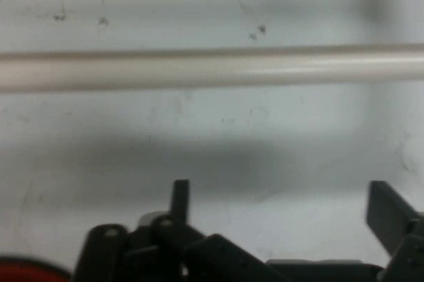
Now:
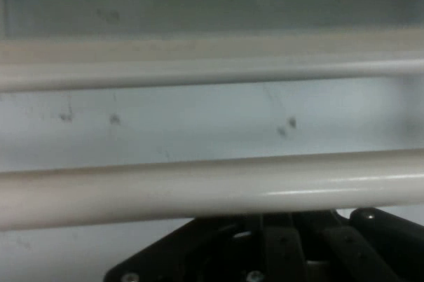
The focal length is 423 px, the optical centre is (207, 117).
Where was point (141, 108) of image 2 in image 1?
[124, 9]
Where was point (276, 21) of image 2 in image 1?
out of view
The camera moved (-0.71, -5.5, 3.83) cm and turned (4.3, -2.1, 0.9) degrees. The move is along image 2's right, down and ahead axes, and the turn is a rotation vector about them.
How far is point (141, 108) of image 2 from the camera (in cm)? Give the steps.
Match in image 1: (124, 9)
Lens distortion: small
Without the rotation = (124, 9) rotated by (-4.3, 2.1, -0.9) degrees = (140, 44)
Shift in y = 44 - 108 = -64 px
Pixels from centre = 44 - 117 = -73 px
Depth = (focal length * move down - pixels from centre * move ahead) / shift = (423 * (-5.5) - (-73) * 3.83) / (-64) = (-2326.5 - (-279.59)) / (-64) = -2046.91 / (-64) = 32.0 cm
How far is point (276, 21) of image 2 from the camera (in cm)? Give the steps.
Match in image 1: out of view, so can't triangulate
Depth by eye ~ 36.6 cm
